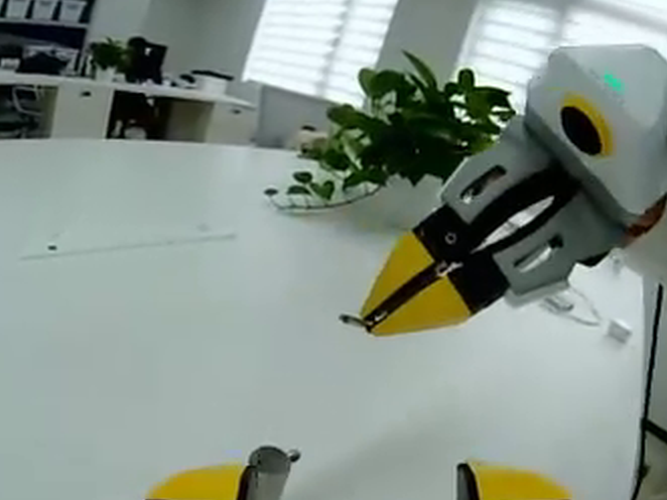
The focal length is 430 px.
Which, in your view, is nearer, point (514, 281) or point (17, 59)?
point (514, 281)

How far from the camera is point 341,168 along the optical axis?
0.795m

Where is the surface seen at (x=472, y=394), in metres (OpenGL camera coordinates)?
(0.137, -0.141, -0.387)

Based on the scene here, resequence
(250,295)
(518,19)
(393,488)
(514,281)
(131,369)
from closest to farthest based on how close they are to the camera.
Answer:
(514,281) < (393,488) < (131,369) < (250,295) < (518,19)

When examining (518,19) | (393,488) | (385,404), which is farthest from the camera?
(518,19)

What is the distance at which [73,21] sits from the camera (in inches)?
147.24

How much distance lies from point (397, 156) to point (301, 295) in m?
0.418

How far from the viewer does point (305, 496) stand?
231mm

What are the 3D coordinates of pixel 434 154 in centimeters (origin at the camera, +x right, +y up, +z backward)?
(19.0, 18.4, -78.3)

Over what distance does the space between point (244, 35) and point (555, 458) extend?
15.201 ft

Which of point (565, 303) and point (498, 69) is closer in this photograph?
point (565, 303)

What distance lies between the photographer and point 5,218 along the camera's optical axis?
1.401 feet

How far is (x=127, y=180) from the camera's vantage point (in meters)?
0.691

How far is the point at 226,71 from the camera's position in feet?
13.973

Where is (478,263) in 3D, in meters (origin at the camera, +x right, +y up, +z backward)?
(0.067, -0.005, -0.188)

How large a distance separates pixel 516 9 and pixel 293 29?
2135 mm

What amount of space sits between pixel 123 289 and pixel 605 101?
41.0cm

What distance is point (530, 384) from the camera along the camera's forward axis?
1.424 ft

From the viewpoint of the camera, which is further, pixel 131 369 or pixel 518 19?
pixel 518 19

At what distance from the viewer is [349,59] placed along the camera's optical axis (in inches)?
125.43

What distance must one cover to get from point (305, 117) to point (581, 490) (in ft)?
5.682

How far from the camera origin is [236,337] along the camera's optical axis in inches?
14.59

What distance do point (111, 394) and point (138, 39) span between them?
4.089 meters
